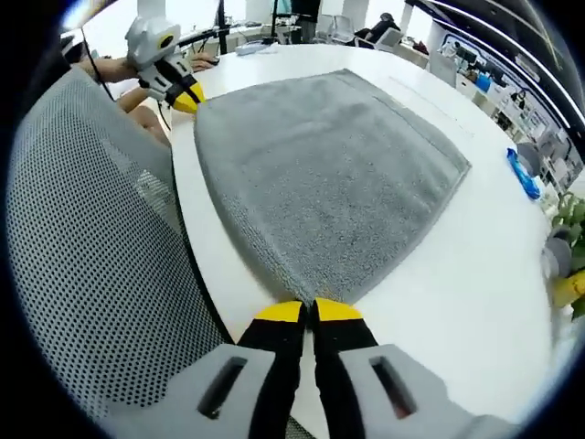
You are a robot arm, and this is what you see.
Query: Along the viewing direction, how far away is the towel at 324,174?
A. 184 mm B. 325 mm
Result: A
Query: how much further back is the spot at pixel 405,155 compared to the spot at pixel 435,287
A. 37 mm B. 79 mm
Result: B
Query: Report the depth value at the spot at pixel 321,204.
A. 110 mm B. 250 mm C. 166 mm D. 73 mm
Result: C
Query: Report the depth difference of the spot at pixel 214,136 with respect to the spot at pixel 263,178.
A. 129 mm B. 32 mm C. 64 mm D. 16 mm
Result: B
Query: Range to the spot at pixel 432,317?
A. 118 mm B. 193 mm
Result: A
